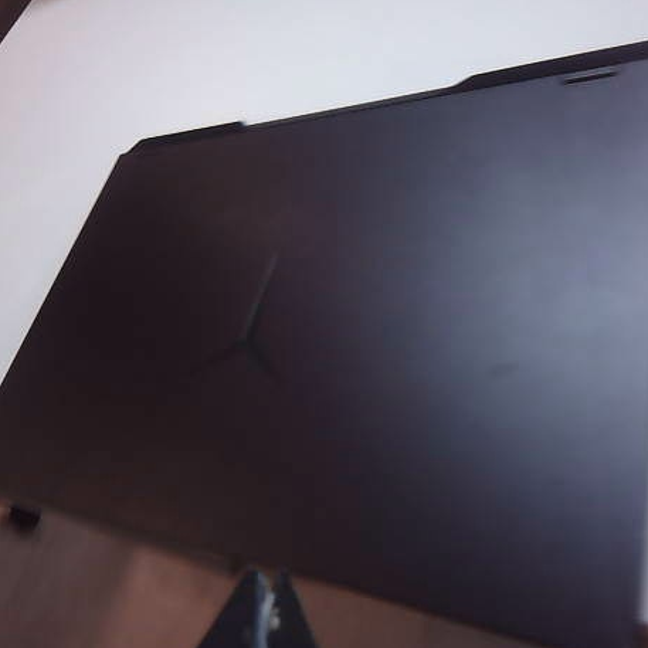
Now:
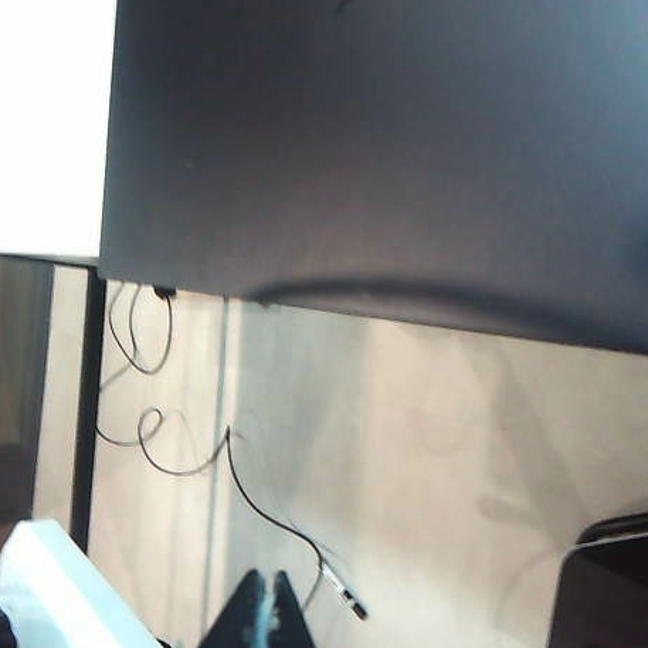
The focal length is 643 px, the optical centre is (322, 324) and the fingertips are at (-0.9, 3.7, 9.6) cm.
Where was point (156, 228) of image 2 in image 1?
[24, 452]
